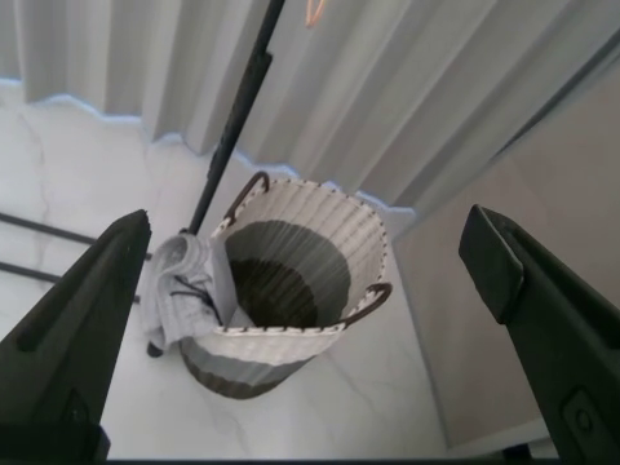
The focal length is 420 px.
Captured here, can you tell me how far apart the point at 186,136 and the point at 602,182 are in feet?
4.133

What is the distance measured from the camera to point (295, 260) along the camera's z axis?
115.7 cm

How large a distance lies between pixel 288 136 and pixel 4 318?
1044mm

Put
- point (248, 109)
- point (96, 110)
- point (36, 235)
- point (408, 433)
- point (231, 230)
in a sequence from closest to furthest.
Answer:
point (248, 109), point (231, 230), point (36, 235), point (408, 433), point (96, 110)

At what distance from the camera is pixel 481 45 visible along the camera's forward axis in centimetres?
129.3

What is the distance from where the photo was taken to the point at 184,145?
1.499 metres

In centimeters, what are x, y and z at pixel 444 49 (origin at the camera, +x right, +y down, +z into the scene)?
(39.9, -54.4, 127.4)

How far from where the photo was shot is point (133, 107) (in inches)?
55.81

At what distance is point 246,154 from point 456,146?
0.788 metres

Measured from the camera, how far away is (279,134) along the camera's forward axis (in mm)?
1511

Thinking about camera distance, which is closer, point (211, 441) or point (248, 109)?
point (248, 109)

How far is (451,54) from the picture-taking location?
50.09 inches

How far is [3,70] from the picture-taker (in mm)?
1269

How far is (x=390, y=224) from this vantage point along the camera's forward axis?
1.773m

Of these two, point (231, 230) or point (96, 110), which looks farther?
point (96, 110)

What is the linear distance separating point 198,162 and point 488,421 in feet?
3.999

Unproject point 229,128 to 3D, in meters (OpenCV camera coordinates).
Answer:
(-0.149, -0.191, 0.758)

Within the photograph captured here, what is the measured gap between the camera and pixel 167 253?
0.656 meters

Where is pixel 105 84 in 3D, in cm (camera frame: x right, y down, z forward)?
(-66.7, -48.2, 130.2)

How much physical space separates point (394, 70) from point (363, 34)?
155 millimetres

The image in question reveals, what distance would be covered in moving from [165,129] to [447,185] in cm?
110.9

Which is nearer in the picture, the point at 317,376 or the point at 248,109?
the point at 248,109

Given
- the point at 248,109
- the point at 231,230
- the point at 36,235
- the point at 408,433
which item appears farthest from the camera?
the point at 408,433
